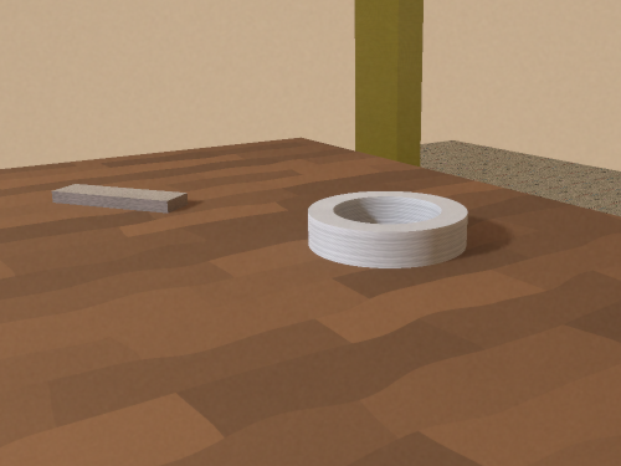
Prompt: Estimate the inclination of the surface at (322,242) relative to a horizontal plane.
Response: 90 degrees

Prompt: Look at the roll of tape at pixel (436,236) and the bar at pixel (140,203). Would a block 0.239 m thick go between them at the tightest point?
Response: No

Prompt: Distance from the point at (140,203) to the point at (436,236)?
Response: 0.269 m

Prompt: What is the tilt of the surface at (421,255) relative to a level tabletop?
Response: 90 degrees

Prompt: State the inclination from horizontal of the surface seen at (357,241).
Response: 90 degrees

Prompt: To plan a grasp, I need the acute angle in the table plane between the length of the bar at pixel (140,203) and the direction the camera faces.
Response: 67 degrees

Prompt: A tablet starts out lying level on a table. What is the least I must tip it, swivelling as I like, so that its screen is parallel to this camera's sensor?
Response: 73 degrees

